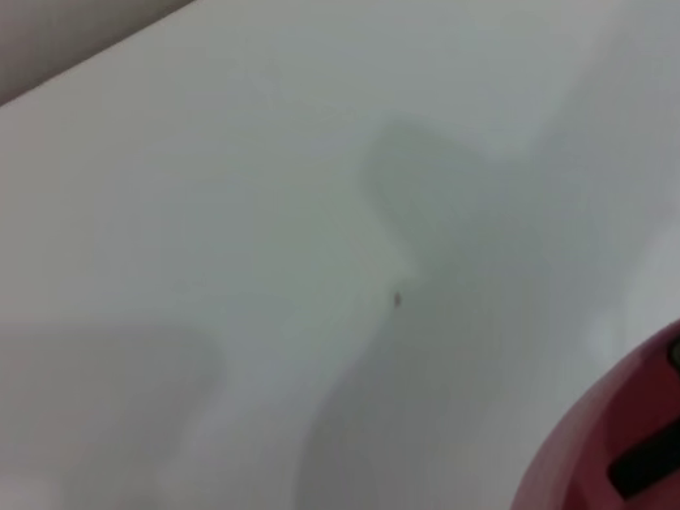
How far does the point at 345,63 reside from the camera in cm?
38.1

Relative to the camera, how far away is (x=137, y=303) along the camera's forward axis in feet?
1.055

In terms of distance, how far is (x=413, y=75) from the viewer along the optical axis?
1.249ft

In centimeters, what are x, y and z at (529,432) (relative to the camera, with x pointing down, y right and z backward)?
(6.9, 7.3, -31.3)

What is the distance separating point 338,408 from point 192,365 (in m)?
0.060

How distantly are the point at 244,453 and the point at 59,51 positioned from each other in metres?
0.216

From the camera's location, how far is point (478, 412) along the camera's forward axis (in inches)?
12.37

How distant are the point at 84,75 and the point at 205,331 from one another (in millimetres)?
139

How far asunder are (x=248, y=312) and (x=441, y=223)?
0.093 meters

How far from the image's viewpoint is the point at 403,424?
0.310 metres

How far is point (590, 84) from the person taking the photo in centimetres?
38.6

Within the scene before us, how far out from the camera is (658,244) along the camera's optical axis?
0.352m

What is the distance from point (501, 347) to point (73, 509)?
176 mm

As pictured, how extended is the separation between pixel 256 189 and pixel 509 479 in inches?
6.21

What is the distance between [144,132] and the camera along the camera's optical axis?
356mm

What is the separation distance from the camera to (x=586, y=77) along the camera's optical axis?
1.272 ft

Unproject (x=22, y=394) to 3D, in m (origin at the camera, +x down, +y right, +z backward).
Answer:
(0.054, -0.122, -0.303)

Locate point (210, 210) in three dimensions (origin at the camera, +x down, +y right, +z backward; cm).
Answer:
(-1.9, -5.6, -34.2)
